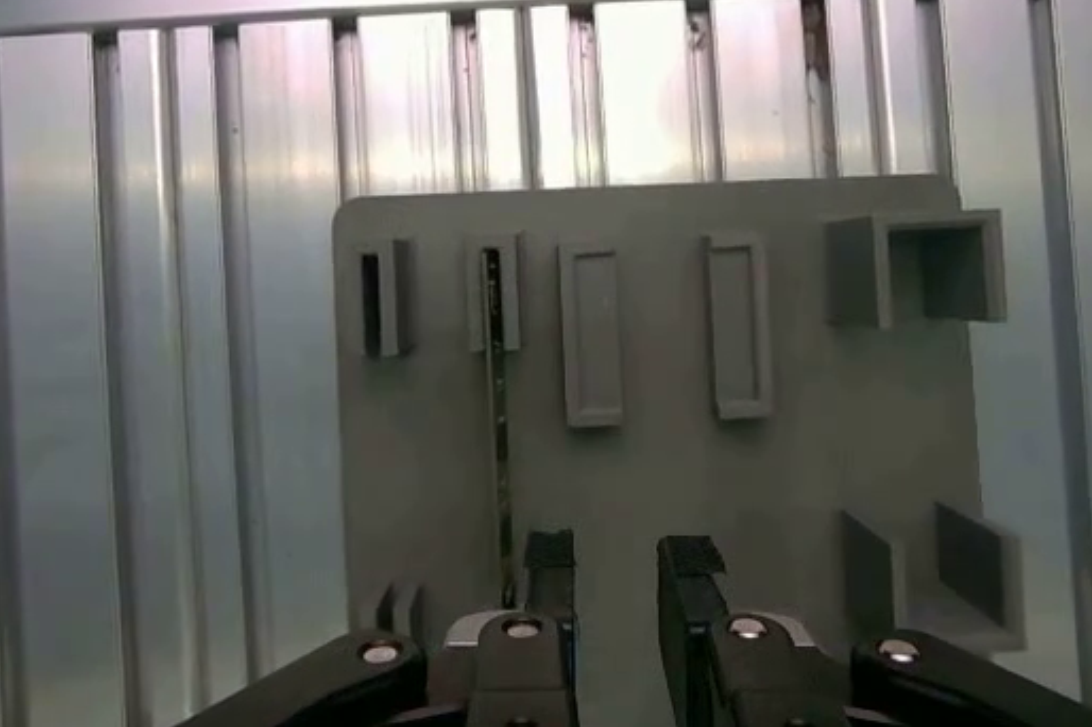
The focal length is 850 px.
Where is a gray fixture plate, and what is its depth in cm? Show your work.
Pixel: (865, 432)
Endpoints: (345, 474), (975, 447)
Size in the image = √((975 − 345)² + (474 − 447)²) = 631 px
Actual size ≈ 20.6 cm
Depth = focal length × actual size / size in the image = 850 × 20.6 / 631 = 27.7 cm
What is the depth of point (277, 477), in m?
0.28
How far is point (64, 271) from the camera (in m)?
0.28
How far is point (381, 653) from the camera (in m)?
0.11
